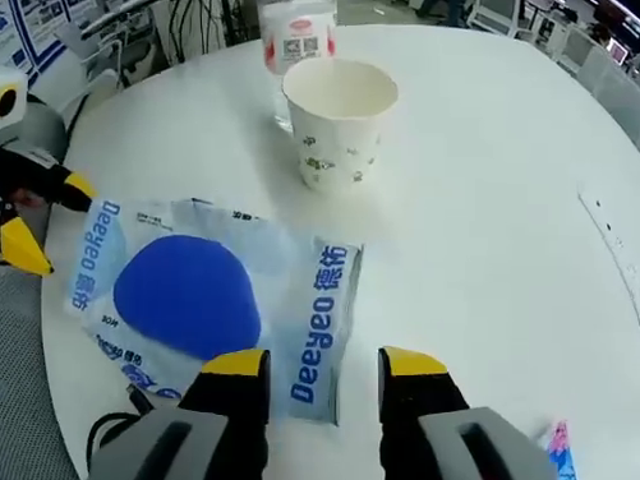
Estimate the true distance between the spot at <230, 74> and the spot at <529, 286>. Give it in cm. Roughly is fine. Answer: 39 cm
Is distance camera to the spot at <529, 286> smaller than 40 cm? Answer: yes
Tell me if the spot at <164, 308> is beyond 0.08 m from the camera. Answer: yes
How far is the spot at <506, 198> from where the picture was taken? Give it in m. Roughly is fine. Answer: 0.20 m
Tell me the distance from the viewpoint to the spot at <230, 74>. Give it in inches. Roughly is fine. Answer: 11 in
